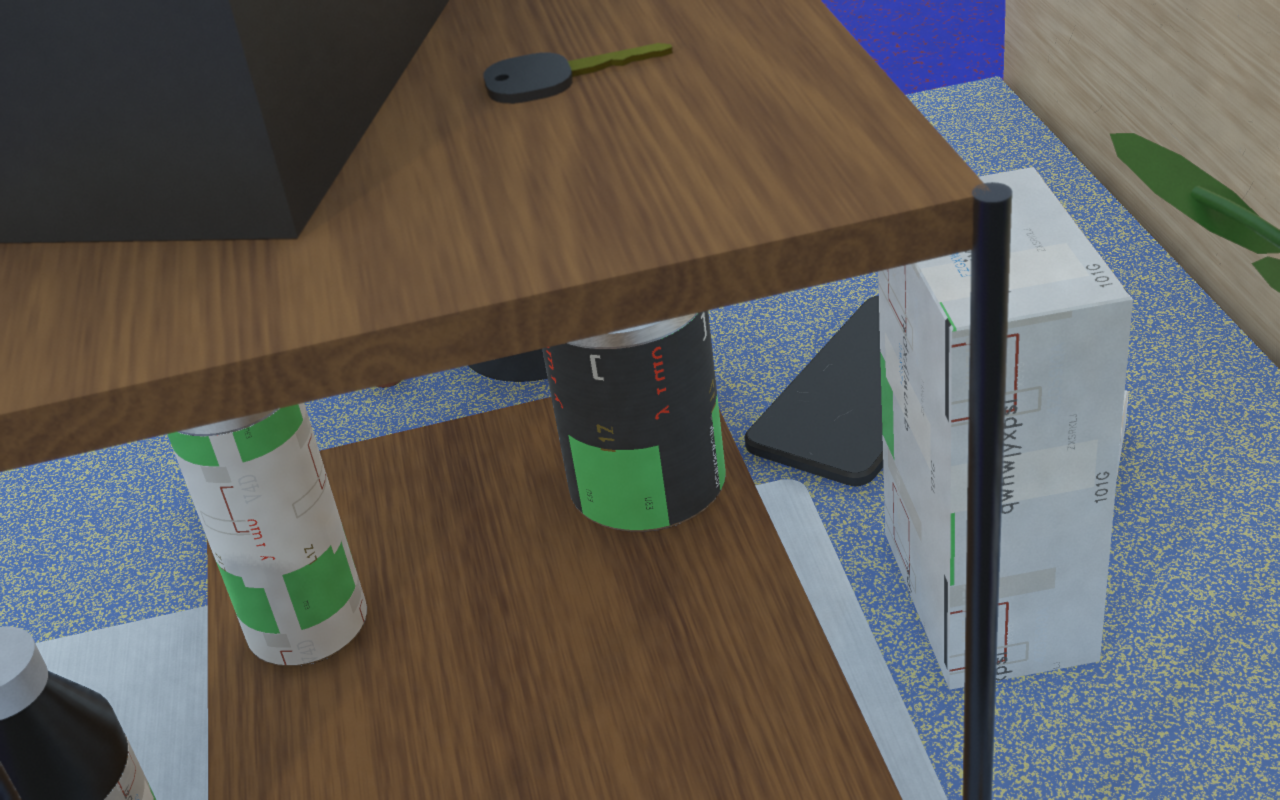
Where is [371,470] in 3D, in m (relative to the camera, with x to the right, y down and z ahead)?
(-0.132, 0.035, 0.757)

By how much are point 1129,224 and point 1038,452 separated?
37.6 centimetres

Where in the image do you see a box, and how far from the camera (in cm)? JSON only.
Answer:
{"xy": [1041, 437], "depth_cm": 54.8}

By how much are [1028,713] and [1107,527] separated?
0.084 m

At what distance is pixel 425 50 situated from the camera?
0.437m

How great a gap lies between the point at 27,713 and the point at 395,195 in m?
0.243

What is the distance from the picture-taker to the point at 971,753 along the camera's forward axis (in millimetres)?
447

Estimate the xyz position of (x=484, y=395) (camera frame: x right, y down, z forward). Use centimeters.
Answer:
(-8.3, -0.2, 82.0)

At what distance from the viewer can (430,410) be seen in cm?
81.5

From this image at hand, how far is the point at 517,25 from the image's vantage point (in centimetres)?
44.4

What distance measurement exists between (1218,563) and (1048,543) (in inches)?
4.91

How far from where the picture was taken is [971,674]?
16.82 inches

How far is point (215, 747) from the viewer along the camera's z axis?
62.3 cm

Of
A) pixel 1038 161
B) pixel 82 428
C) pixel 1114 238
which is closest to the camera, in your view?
pixel 82 428

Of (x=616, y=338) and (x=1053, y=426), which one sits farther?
(x=616, y=338)

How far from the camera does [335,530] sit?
633 mm

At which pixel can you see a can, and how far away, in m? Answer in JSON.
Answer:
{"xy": [639, 423], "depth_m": 0.655}

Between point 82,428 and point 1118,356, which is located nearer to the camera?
point 82,428

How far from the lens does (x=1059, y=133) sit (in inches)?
38.88
